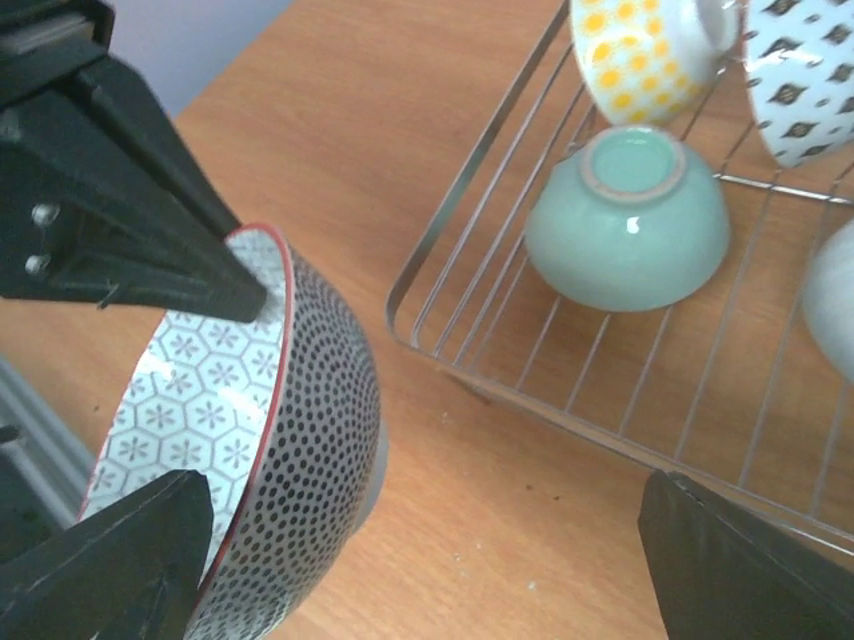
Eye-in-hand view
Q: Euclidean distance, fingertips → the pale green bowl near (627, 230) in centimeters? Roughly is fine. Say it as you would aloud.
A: twenty-two centimetres
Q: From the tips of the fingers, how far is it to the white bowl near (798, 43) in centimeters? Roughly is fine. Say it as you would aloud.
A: thirty centimetres
